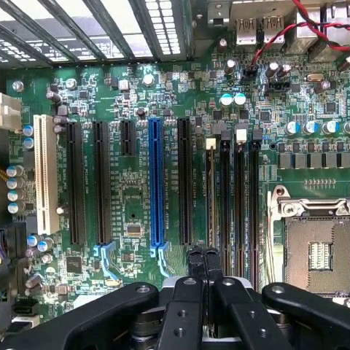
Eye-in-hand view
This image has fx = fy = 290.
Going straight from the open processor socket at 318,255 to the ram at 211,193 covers 89 mm.
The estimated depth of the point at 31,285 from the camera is 212 mm.
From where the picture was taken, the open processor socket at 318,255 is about 202 mm away.
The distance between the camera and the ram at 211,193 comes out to 207 mm.
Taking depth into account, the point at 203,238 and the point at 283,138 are 92 mm apart.
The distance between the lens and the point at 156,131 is 205 mm.
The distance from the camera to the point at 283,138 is 203 mm.
